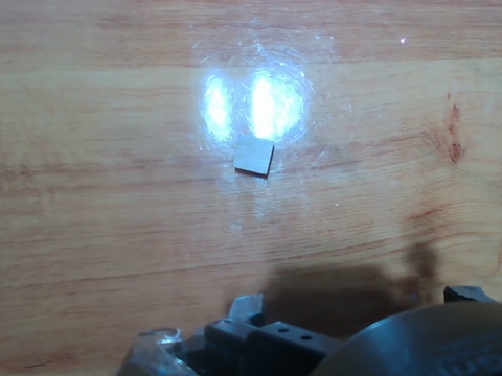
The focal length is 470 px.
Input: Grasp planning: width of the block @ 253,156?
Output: Around 2.9 cm, I'd say.
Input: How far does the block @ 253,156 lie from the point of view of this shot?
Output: Maybe 39.8 cm.
